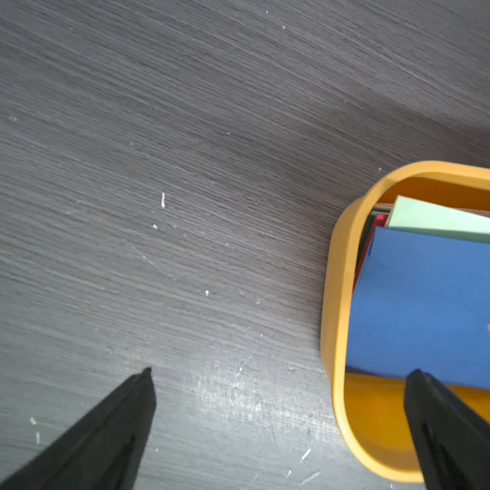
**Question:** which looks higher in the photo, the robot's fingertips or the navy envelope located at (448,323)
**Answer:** The navy envelope located at (448,323) is higher in the photo.

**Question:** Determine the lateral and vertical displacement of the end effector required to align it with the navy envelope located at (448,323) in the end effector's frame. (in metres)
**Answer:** Aligning the claw with the navy envelope located at (448,323) in the tool frame takes 0.105 m to the right and 0.030 m down.

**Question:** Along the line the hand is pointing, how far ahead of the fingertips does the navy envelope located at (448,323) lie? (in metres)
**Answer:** The navy envelope located at (448,323) is 0.063 m ahead.

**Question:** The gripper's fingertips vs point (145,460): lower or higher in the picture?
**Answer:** In the picture, the gripper's fingertips appear higher than point (145,460).

